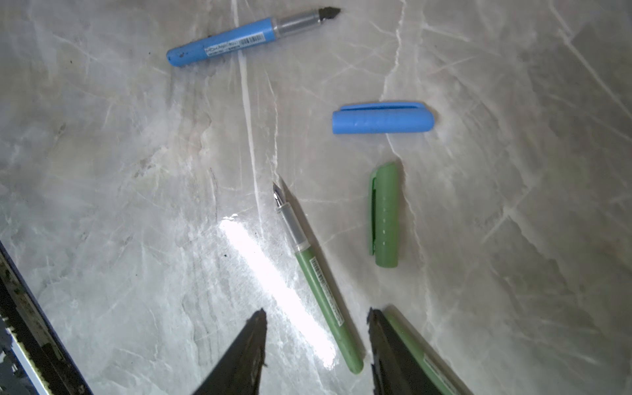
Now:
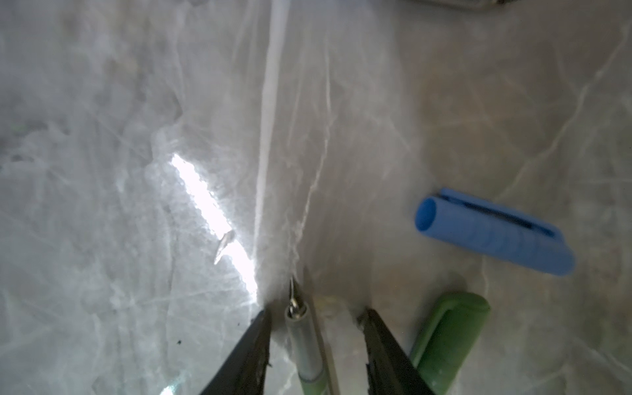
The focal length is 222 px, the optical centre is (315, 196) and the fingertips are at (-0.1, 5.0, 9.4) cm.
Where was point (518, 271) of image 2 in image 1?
[416, 141]
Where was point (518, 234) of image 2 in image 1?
[393, 114]
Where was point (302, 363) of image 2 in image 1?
[292, 243]
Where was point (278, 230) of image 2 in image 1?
[264, 164]
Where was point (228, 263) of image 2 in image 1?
[243, 193]
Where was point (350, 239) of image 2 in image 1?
[303, 156]
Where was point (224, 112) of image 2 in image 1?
[228, 113]
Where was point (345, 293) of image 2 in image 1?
[311, 192]
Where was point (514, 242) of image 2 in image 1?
[392, 119]
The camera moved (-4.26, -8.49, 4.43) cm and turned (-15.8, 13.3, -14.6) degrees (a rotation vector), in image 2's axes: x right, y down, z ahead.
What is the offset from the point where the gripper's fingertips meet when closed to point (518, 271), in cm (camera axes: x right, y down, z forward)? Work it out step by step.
Match in image 1: (416, 141)
Lens distortion: small
Corrected for the turn = (416, 141) rotated by (15.8, -13.3, 14.6) degrees = (384, 100)
Disparity in y = 100 - 271 = -171 px
Pixels from centre = 100 - 196 = -96 px
Depth = (focal length * move down - pixels from centre * move ahead) / disparity = (222 * (-8.49) - (-96) * 4.43) / (-171) = (-1884.78 - (-425.28)) / (-171) = -1459.5 / (-171) = 8.5 cm
Right of the camera ≈ 7.8 cm
Down from the camera ≈ 2.7 cm
Offset = (right, down, depth) - fingertips = (7.8, 2.7, 8.5) - (-0.1, 5.0, 9.4) = (7.9, -2.3, -0.9) cm
Between the fingers? no
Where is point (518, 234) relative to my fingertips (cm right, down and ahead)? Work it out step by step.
Match in image 1: (393, 114)
Lens distortion: small, but non-square pixels can throw off triangulation
Depth ≈ 7.8 cm
Right of the camera = (x - centre x) * depth / focal length = (518 - 315) * 7.8 / 222 = 7.1 cm
Down from the camera = (y - centre y) * depth / focal length = (234 - 196) * 7.8 / 222 = 1.3 cm
Offset = (right, down, depth) - fingertips = (7.1, 1.3, 7.8) - (-0.1, 5.0, 9.4) = (7.2, -3.7, -1.6) cm
Between the fingers? no
